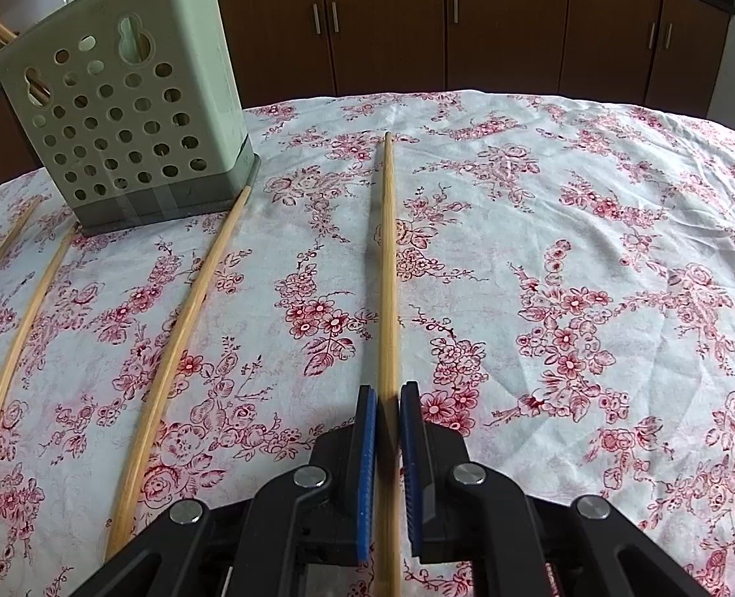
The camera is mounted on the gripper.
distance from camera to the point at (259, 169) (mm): 238
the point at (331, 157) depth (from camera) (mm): 239
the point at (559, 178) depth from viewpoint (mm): 211
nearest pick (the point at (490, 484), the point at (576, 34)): point at (490, 484)
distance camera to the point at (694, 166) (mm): 220
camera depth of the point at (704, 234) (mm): 170
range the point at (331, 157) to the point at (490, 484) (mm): 213
